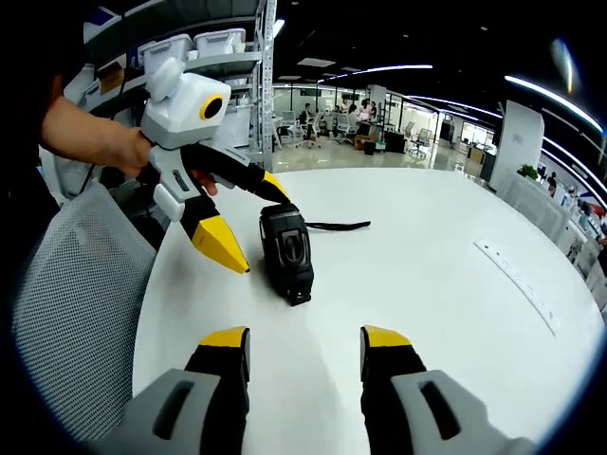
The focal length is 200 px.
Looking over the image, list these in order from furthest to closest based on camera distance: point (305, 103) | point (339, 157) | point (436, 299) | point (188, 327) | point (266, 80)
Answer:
point (305, 103), point (339, 157), point (266, 80), point (436, 299), point (188, 327)

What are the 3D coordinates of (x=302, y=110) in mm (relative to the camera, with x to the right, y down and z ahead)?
(-148, -3760, 5234)

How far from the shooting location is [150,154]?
12.0cm

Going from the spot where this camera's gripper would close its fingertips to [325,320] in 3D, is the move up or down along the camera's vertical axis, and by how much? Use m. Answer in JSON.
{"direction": "down", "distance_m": 0.028}

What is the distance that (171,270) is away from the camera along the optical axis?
240mm

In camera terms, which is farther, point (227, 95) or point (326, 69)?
point (326, 69)

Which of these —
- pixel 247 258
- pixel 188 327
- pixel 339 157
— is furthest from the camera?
pixel 339 157

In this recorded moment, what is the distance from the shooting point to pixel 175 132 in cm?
12.1

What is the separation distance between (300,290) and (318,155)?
3.806m

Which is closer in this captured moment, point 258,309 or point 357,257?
point 258,309

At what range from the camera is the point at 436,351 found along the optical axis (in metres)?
0.152

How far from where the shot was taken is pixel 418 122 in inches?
186.34

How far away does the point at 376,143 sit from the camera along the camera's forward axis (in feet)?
13.774

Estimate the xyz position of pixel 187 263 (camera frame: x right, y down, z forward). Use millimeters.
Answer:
(-175, 43, 254)

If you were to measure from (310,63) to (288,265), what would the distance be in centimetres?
597.3

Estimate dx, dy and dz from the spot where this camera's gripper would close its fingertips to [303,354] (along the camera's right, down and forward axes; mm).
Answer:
(-7, 51, 38)

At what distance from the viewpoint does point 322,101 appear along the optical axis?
202.98 inches

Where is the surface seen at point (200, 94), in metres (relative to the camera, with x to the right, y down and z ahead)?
(-0.084, -0.111, 0.113)

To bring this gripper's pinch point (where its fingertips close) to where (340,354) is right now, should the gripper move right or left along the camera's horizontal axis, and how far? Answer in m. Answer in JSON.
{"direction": "right", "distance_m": 0.028}

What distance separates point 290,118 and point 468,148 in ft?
16.549

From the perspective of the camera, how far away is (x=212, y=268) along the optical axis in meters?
0.251

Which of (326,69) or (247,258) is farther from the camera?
(326,69)

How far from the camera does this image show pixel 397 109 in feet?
15.571

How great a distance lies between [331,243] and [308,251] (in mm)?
102

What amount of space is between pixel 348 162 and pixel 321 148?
124.9 cm

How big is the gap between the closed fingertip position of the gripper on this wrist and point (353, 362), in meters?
0.076

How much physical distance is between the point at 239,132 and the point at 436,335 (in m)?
1.197
